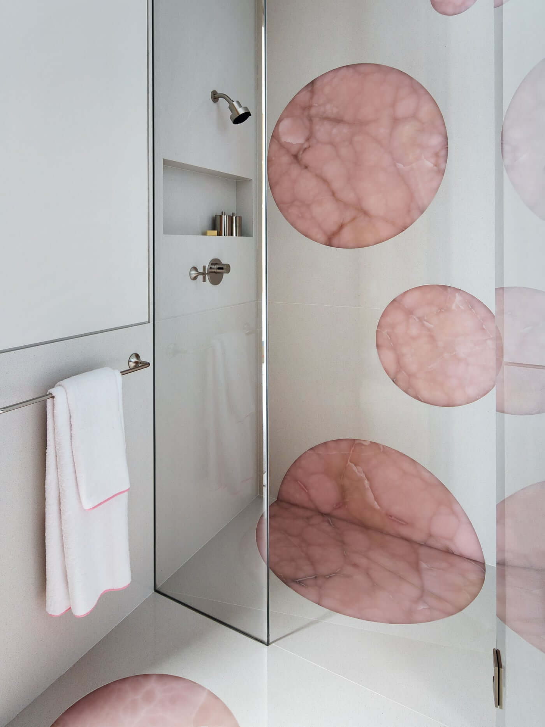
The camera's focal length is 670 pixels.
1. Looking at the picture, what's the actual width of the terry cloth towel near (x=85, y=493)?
The terry cloth towel near (x=85, y=493): about 0.25 m.
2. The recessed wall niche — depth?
Around 2.33 m.
